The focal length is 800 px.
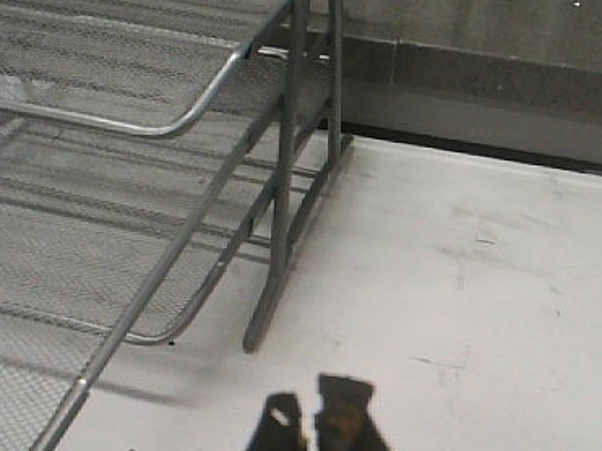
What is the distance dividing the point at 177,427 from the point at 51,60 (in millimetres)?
214

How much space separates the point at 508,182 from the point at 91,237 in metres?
0.34

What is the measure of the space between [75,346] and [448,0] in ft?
1.54

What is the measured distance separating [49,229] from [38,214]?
0.02 meters

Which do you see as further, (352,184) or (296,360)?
(352,184)

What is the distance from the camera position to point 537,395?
472 millimetres

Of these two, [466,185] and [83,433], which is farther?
[466,185]

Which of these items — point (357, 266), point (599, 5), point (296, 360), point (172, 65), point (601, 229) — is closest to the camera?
point (172, 65)

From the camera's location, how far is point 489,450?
0.44 metres

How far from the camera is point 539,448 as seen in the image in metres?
0.44

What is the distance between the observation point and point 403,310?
0.53 meters

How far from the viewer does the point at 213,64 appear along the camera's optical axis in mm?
417

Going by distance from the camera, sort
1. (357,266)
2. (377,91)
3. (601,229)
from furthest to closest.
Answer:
(377,91) > (601,229) > (357,266)

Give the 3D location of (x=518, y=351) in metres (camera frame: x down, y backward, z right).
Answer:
(0.079, -0.503, 0.137)

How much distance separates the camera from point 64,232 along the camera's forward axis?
1.874 feet

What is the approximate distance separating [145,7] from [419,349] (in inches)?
11.15

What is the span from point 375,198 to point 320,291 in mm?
127

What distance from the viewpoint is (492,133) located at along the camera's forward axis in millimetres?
690

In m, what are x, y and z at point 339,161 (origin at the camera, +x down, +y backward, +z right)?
(-0.055, -0.683, 0.033)

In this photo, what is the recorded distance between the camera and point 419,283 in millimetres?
553

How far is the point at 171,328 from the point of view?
427 mm

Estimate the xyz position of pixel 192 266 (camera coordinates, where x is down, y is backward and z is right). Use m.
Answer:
(0.028, -0.546, -0.074)

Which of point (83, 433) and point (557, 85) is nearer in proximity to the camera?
point (83, 433)
